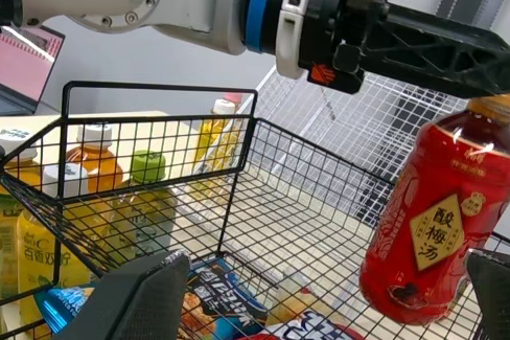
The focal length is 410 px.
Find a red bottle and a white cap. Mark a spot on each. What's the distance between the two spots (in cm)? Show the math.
Red bottle: at (465, 170), depth ≈ 18.9 cm
White cap: at (74, 173), depth ≈ 29.7 cm
Offset in the image plane ≈ 24.2 cm
Depth offset = 29.7 − 18.9 = 10.8 cm
Straight-line distance = √(offset in the image plane² + depth offset²) = √(24.2² + 10.8²) = 26.5 cm
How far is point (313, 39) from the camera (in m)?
0.202
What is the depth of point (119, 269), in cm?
8.0
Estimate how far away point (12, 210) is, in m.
0.312
